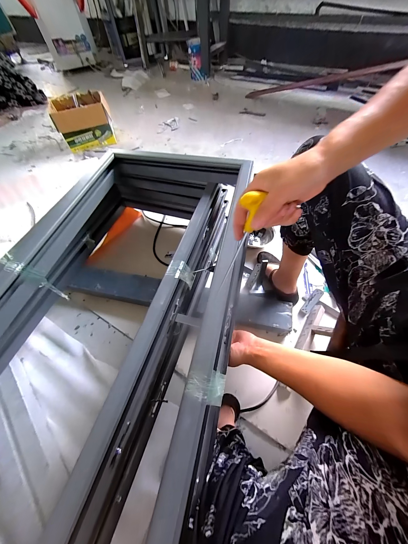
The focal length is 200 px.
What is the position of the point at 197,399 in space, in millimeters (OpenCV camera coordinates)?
(-11, 202, 319)

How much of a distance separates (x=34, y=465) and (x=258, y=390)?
61.6cm

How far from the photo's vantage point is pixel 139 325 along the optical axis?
0.74 m

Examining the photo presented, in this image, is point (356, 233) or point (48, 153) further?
point (48, 153)

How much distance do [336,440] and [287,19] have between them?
2957 millimetres

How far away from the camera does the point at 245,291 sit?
0.80 meters

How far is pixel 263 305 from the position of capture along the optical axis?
720 mm

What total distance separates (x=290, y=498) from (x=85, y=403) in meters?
0.61

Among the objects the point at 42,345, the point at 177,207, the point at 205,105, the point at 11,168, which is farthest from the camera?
the point at 205,105

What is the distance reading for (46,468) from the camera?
0.50 m

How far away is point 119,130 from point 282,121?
51.65 inches

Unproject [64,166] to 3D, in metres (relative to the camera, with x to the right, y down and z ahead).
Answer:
(-0.954, -0.726, 1.372)

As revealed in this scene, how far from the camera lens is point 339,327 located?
1.422 ft

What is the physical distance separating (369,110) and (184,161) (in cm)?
56.6

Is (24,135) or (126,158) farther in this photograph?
(24,135)

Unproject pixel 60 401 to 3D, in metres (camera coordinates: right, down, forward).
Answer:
(-0.448, 0.406, 0.626)

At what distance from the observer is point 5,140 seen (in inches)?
64.52

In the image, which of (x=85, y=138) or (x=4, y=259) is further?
(x=85, y=138)

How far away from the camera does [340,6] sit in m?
1.59

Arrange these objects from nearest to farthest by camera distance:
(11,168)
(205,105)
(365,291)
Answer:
(365,291)
(11,168)
(205,105)

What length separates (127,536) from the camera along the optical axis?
0.46m

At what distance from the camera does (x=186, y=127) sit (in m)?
1.64

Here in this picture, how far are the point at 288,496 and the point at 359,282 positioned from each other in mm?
366
